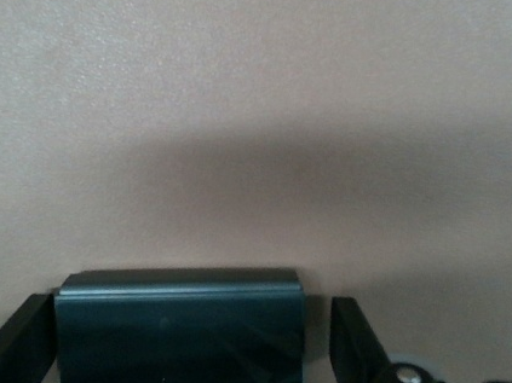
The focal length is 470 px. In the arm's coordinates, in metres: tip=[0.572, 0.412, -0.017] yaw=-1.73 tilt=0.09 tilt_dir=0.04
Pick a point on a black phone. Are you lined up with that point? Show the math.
Black phone: pixel (183, 342)
Going straight down, the gripper lands at: (197, 308)
Error right in the image ~ -0.002 m
Error up in the image ~ 0.004 m
Image right, in the arm's axes = (cos(yaw), sin(yaw)) = (cos(-1.73), sin(-1.73)) = (-0.159, -0.987)
Image up, in the arm's axes = (-sin(yaw), cos(yaw)) = (0.987, -0.159)
Move = error right * image right + error up * image up = -0.002 * (-0.159, -0.987) + 0.004 * (0.987, -0.159) = (0.004, 0.001) m
New position = tip + move = (0.572, 0.412) + (0.004, 0.001) = (0.576, 0.413) m
Distance to move = sqrt(0.004**2 + 0.001**2) = 0.004 m
Lined up (within 0.02 m)? 0.004 < 0.02, so yes
